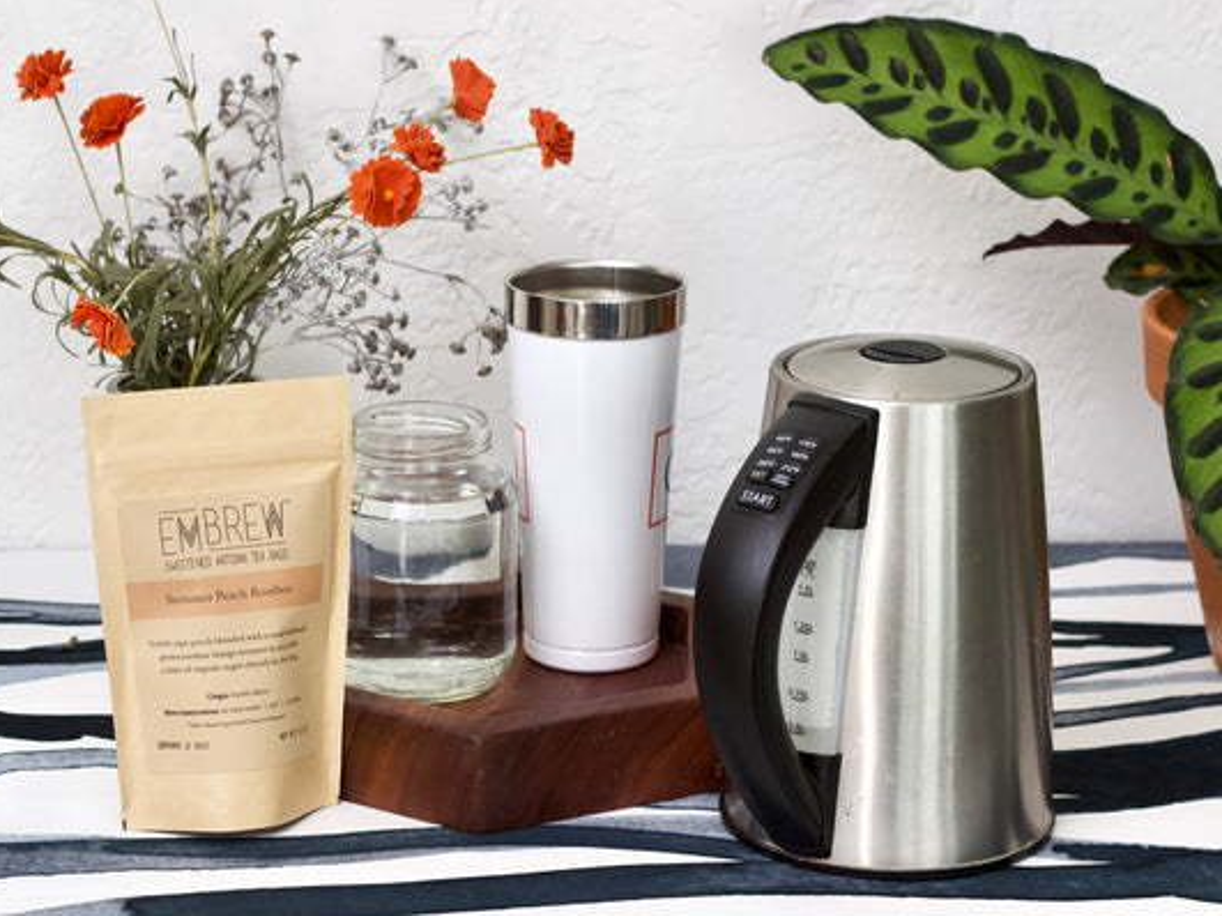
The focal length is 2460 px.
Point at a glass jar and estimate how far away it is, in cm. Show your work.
Location: (429, 555)
Opposite edges: (424, 401), (433, 700)
Size in the image = √((433 − 424)² + (700 − 401)²) = 299 px
Actual size ≈ 14.7 cm
Depth = focal length × actual size / size in the image = 2460 × 14.7 / 299 = 120.9 cm
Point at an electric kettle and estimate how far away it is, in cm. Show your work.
Location: (882, 613)
Opposite edges: (877, 871), (891, 341)
Size in the image = √((891 − 877)² + (871 − 341)²) = 530 px
Actual size ≈ 23.5 cm
Depth = focal length × actual size / size in the image = 2460 × 23.5 / 530 = 109.1 cm
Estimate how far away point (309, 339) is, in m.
1.406
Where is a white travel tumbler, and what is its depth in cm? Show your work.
Location: (594, 454)
Opposite edges: (590, 670), (594, 261)
Size in the image = √((594 − 590)² + (670 − 261)²) = 409 px
Actual size ≈ 20.0 cm
Depth = focal length × actual size / size in the image = 2460 × 20.0 / 409 = 120.3 cm
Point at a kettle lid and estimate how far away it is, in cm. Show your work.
Location: (903, 367)
Opposite edges: (776, 362), (1032, 371)
Size in the image = √((1032 − 776)² + (371 − 362)²) = 256 px
Actual size ≈ 11.5 cm
Depth = focal length × actual size / size in the image = 2460 × 11.5 / 256 = 110.5 cm
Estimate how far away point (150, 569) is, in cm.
114.0
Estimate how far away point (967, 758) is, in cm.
110.6
